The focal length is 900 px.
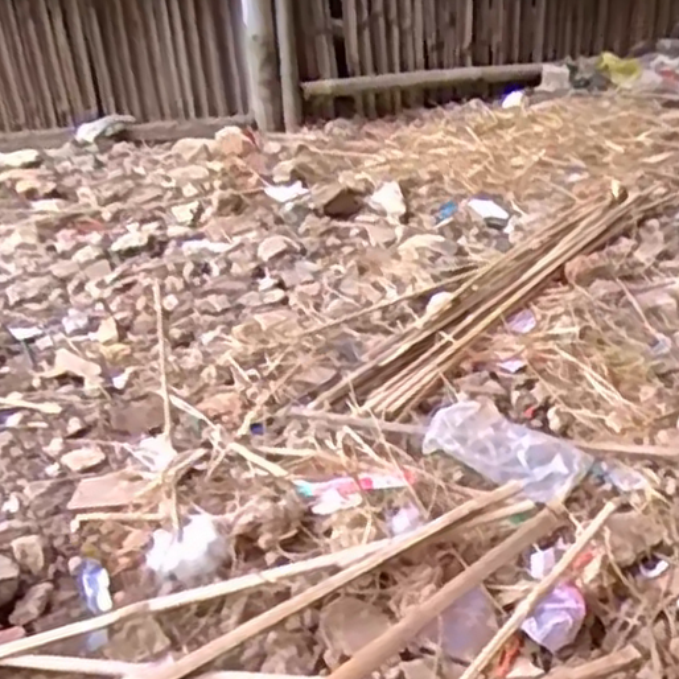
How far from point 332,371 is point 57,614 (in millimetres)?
526

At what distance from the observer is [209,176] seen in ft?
7.098

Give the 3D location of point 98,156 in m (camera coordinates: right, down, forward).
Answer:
(-0.590, -0.449, 2.246)

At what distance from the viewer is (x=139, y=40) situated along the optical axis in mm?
2588

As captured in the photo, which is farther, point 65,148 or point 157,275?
point 65,148

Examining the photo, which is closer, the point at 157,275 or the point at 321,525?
the point at 321,525

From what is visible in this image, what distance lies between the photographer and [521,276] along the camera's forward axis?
1.602m

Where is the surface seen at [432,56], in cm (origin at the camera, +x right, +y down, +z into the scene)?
(25.7, -78.3, 248.0)

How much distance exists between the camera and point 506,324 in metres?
1.473

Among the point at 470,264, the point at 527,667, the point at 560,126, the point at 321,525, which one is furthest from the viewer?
the point at 560,126

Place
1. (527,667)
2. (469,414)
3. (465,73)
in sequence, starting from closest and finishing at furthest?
(527,667) < (469,414) < (465,73)

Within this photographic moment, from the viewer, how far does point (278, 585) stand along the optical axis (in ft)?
3.393

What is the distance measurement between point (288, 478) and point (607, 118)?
58.95 inches

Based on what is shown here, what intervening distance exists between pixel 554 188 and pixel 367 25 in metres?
0.835

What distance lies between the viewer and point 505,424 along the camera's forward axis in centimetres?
123.7

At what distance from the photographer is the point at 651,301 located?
1.521 m

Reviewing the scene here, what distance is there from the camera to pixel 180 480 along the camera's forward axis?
1.203 meters

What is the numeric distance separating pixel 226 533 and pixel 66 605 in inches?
7.71

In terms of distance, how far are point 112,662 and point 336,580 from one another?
0.824 feet

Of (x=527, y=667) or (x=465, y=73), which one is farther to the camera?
(x=465, y=73)

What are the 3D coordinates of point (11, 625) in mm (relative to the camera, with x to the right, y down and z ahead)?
(-368, 321, 1039)

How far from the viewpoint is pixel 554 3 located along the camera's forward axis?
2.445 m

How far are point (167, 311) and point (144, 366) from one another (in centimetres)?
15.9
